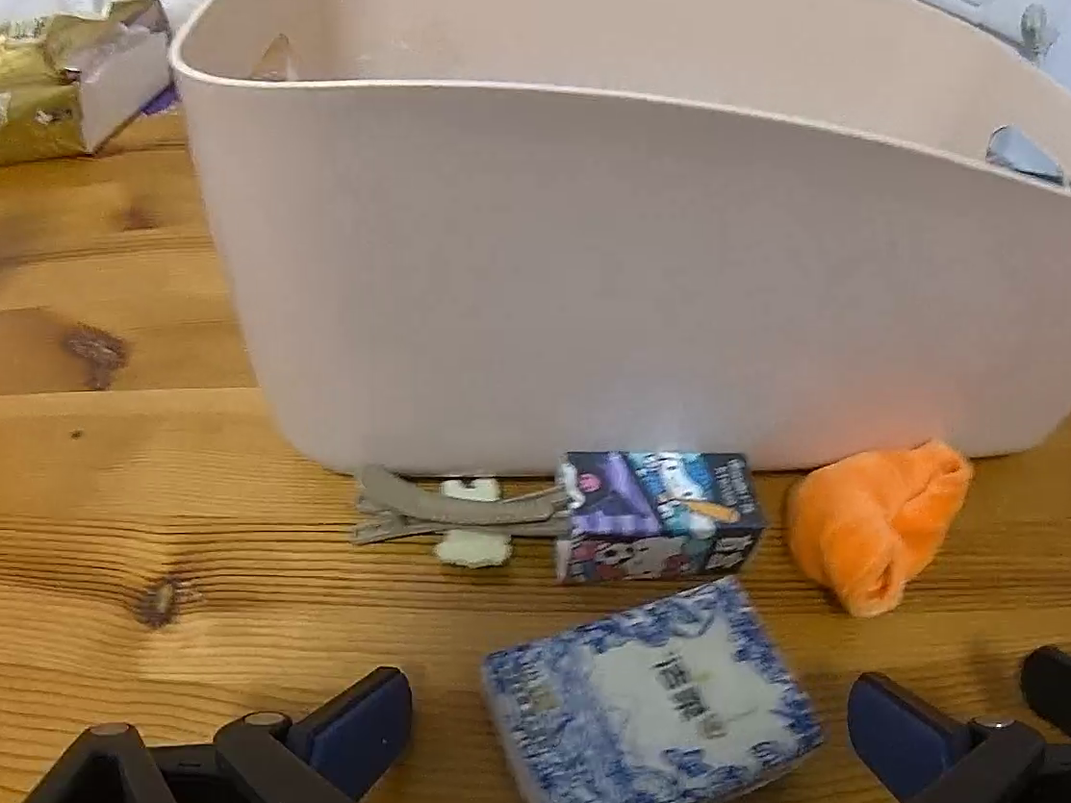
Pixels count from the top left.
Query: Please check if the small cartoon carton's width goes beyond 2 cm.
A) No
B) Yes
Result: B
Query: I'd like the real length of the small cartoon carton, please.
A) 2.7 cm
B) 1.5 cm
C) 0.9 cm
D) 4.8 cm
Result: D
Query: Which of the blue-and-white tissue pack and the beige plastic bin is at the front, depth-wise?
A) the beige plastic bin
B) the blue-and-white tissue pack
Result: A
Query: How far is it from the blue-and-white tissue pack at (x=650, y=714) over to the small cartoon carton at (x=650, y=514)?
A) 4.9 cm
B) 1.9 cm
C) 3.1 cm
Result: A
